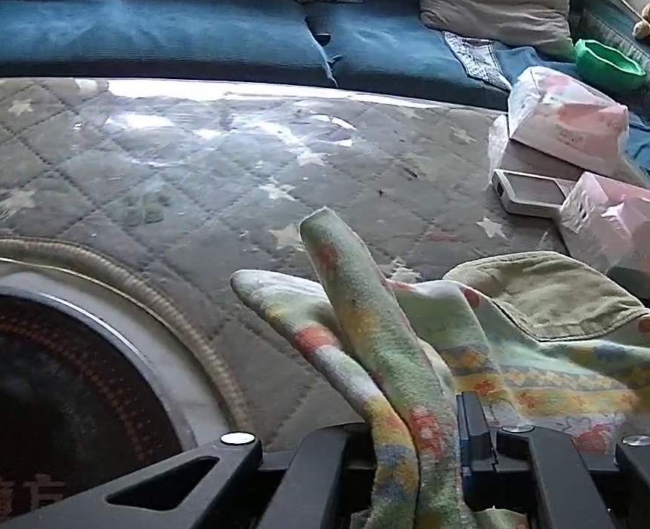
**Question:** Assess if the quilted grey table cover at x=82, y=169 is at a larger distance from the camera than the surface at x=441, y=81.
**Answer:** No

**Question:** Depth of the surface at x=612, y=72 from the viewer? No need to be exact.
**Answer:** I'd estimate 156 cm.

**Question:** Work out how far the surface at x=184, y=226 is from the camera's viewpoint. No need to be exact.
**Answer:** Depth: 33 cm.

